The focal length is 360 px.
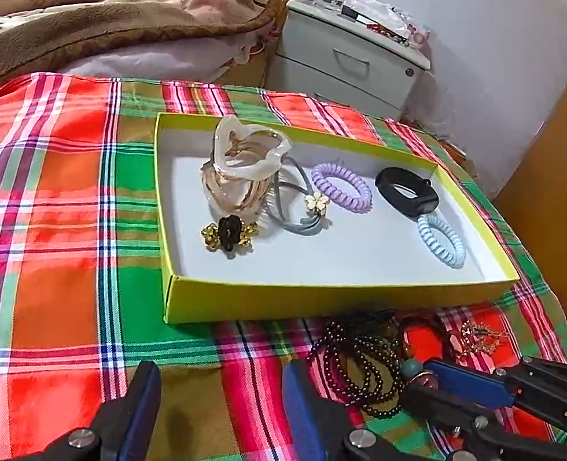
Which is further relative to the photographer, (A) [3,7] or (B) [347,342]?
(A) [3,7]

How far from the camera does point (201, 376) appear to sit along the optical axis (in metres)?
0.14

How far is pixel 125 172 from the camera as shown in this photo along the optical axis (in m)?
0.22

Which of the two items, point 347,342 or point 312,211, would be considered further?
point 312,211

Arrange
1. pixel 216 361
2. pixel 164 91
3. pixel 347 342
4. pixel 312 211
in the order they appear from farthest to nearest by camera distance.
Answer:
1. pixel 164 91
2. pixel 312 211
3. pixel 347 342
4. pixel 216 361

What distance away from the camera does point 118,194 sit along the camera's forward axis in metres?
0.20

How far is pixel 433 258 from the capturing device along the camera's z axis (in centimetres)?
27.3

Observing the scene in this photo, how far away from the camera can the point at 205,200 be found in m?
0.22

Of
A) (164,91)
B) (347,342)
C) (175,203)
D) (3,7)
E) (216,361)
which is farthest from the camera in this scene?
(3,7)

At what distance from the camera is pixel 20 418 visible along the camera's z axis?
9.4 cm

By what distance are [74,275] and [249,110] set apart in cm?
24.2

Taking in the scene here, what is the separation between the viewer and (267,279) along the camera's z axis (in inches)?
7.63

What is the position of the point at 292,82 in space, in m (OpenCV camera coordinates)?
(0.038, -0.415, 0.940)

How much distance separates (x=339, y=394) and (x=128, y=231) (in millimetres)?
142

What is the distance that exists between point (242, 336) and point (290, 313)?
2.8 centimetres

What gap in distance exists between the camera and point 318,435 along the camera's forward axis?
0.08m

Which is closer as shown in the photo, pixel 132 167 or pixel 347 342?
pixel 347 342

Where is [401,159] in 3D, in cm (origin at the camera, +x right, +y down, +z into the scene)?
(11.6, -7.0, 33.1)

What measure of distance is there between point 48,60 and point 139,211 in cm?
34.4

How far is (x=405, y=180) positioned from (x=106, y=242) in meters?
0.28

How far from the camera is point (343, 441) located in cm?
7.2

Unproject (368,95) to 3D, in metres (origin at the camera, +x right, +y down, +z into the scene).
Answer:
(0.240, -0.370, 0.909)

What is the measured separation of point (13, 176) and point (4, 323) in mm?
110
